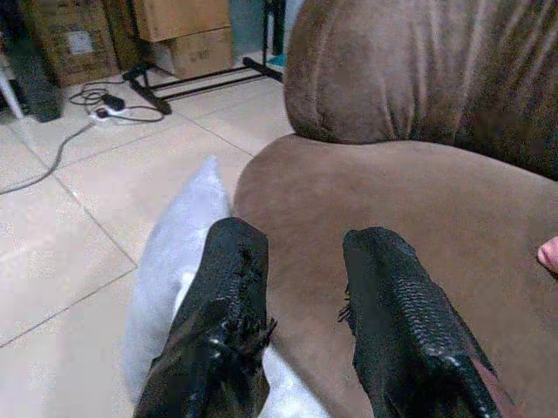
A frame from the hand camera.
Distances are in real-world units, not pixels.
straight-line distance the spot at pixel (448, 164) to the spot at pixel (59, 183): 110.7 cm
the spot at pixel (59, 183) distance from viewpoint: 110.9 cm
sensor-to-spot at pixel (200, 298) distance: 6.5 cm
the spot at pixel (390, 188) distance from viewpoint: 47.6 cm
camera range to the spot at pixel (384, 234): 8.8 cm
